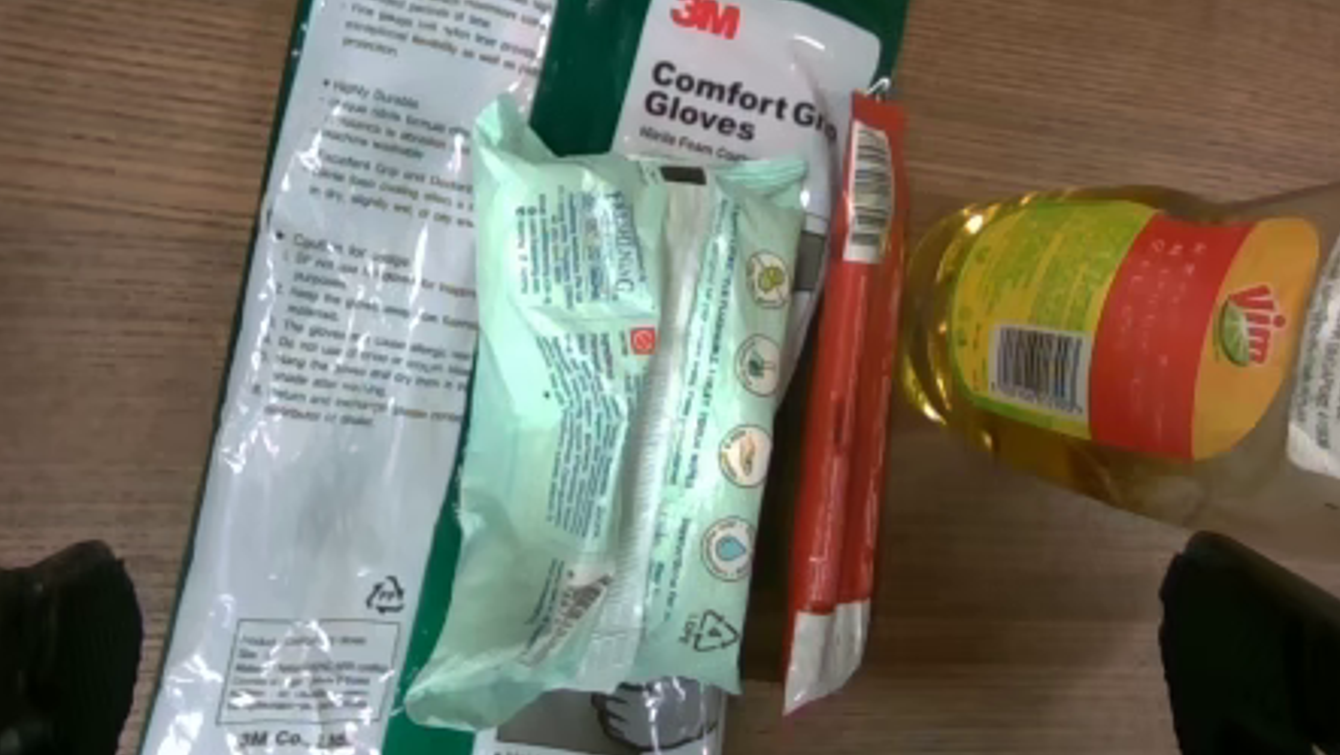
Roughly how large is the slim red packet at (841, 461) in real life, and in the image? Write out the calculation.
True size ≈ 14.2 cm
Edges: (820, 695), (876, 101)
Size in the image = √((876 - 820)² + (695 - 101)²) = 597 px
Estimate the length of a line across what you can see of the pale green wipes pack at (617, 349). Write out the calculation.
True size ≈ 10.8 cm
Edges: (577, 686), (640, 159)
Size in the image = √((640 - 577)² + (686 - 159)²) = 531 px
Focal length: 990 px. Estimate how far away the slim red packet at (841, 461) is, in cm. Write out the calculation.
Distance = focal length × true size / size in the image = 990 × 14.2 / 597 = 23.5 cm
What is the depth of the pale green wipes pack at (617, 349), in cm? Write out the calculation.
Distance = focal length × true size / size in the image = 990 × 10.8 / 531 = 20.1 cm
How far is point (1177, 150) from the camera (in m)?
0.274
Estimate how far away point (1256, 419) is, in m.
0.152
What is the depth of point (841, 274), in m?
0.229
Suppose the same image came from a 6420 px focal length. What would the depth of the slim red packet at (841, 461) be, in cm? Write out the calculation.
Distance = focal length × true size / size in the image = 6420 × 14.2 / 597 = 152.7 cm
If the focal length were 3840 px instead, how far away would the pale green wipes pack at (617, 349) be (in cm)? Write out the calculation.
Distance = focal length × true size / size in the image = 3840 × 10.8 / 531 = 78.1 cm
